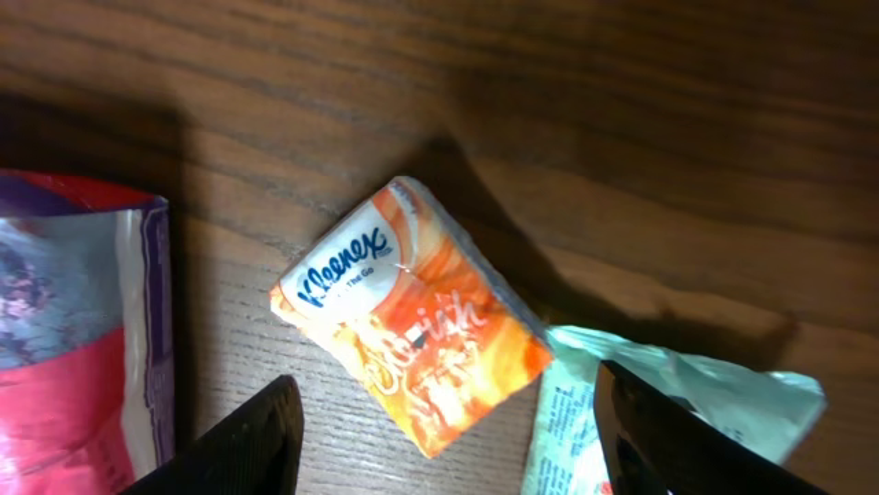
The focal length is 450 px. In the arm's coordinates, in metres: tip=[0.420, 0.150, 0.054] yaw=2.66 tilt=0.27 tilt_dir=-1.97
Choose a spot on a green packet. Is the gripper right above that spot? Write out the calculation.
Green packet: pixel (761, 406)
Spot straight below the gripper: (438, 351)
Gap right in the picture ≈ 0.094 m
Gap up in the picture ≈ -0.016 m
Picture right, in the arm's axes = (cos(yaw), sin(yaw)) = (cos(2.66), sin(2.66)) = (-0.886, 0.463)
Picture up, in the arm's axes = (-sin(yaw), cos(yaw)) = (-0.463, -0.886)
Move = gap right · picture right + gap up · picture up = 0.094 · (-0.886, 0.463) + (-0.016) · (-0.463, -0.886) = (-0.076, 0.058) m
Target = tip + move = (0.420, 0.150) + (-0.076, 0.058) = (0.344, 0.208) m
Distance to move = √((-0.076)² + 0.058²) = 0.096 m
Lined up (within 0.02 m)? 0.096 ≥ 0.02, so no
